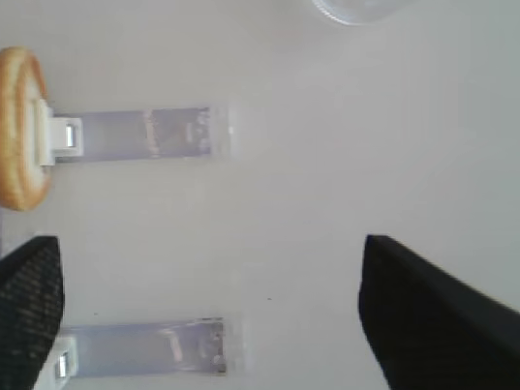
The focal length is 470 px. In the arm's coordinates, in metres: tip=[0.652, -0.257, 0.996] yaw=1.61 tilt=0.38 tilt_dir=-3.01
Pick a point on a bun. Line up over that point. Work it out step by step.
Bun: at (9, 90)
Where the gripper would land: (219, 205)
Error right in the image ≈ -0.103 m
Error up in the image ≈ 0.063 m
Image right, in the arm's axes = (cos(yaw), sin(yaw)) = (cos(1.61), sin(1.61)) = (-0.039, 0.999)
Image up, in the arm's axes = (-sin(yaw), cos(yaw)) = (-0.999, -0.039)
Move = error right × image right + error up × image up = -0.103 × (-0.039, 0.999) + 0.063 × (-0.999, -0.039) = (-0.059, -0.105) m
Target = tip + move = (0.652, -0.257) + (-0.059, -0.105) = (0.593, -0.362) m
Distance to move = √((-0.059)² + (-0.105)²) = 0.120 m
Already lined up (within 0.02 m)? 0.120 ≥ 0.02, so no
